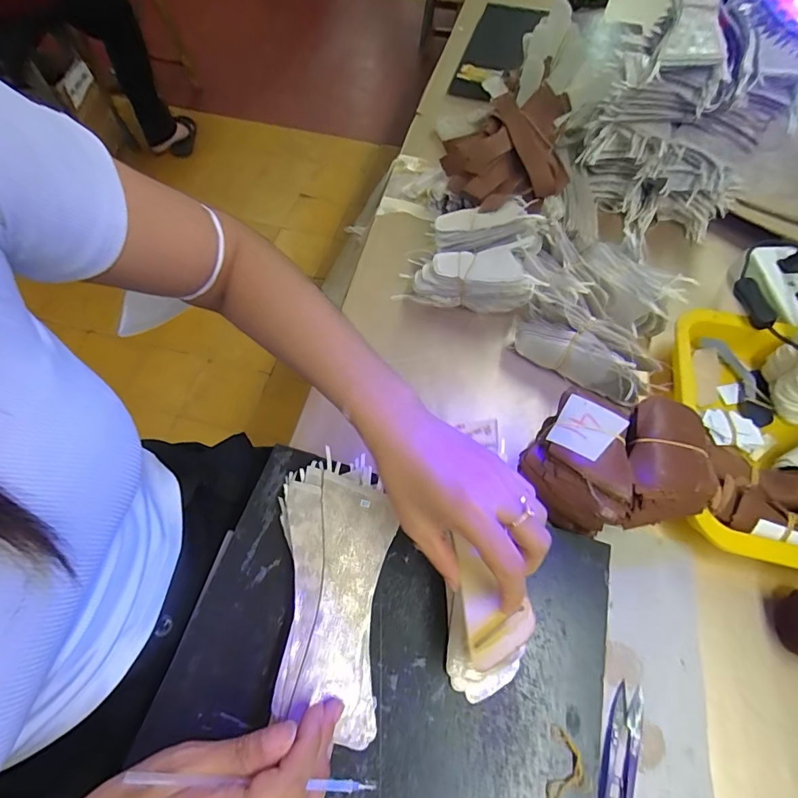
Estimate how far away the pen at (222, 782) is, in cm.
22.9
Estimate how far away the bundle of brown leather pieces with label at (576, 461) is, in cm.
37.6
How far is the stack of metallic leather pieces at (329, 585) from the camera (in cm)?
32.8
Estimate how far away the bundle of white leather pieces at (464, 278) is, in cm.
49.7
